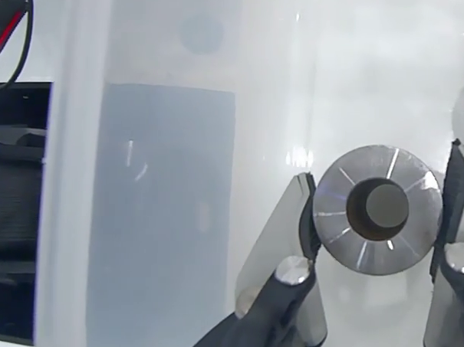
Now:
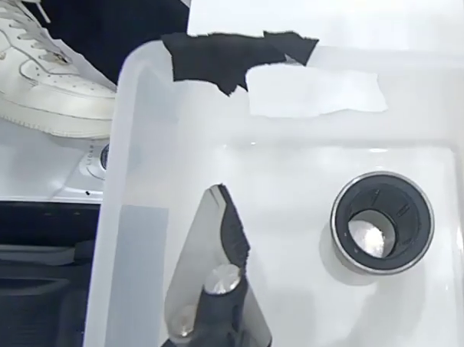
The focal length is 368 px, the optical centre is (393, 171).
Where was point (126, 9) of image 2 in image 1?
out of view
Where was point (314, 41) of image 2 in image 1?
out of view
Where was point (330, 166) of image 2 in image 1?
out of view
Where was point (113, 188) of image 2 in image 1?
out of view
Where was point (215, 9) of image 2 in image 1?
out of view
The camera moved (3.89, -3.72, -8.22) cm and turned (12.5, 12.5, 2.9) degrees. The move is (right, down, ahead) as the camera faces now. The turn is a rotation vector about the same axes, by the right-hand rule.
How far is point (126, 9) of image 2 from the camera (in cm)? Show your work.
In image 1: out of view, so can't triangulate
Estimated depth ~ 42.9 cm
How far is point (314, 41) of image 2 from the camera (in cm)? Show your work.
In image 1: out of view, so can't triangulate
Estimated depth ~ 16.7 cm
